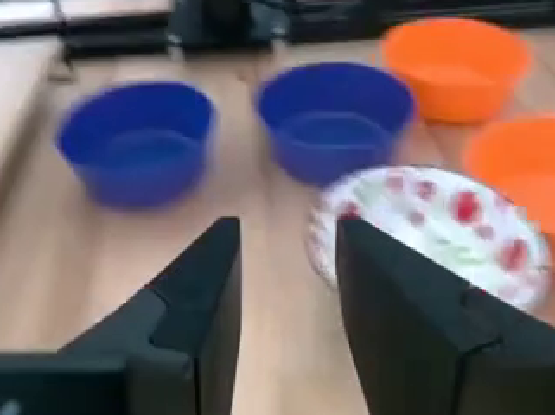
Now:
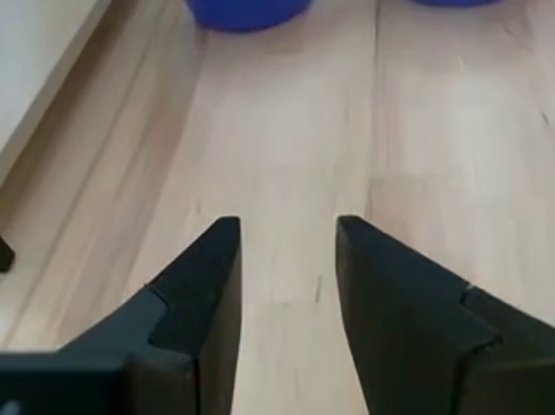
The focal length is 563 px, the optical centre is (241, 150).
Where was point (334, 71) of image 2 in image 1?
hidden
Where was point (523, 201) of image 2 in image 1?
hidden
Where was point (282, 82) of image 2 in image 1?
hidden
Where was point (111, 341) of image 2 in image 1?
on the gripper
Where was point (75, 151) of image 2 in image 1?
out of view
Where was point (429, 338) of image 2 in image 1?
on the gripper
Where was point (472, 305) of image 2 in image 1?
on the gripper
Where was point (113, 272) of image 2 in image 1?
out of view
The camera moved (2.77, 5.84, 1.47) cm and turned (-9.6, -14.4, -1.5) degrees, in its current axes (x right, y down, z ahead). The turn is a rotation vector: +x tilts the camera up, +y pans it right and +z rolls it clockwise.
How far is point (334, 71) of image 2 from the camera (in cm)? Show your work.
In image 1: hidden, so can't triangulate
Depth by eye ~ 35.1 cm
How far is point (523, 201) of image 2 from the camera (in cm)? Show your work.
In image 1: hidden, so can't triangulate
Depth by eye ~ 25.8 cm
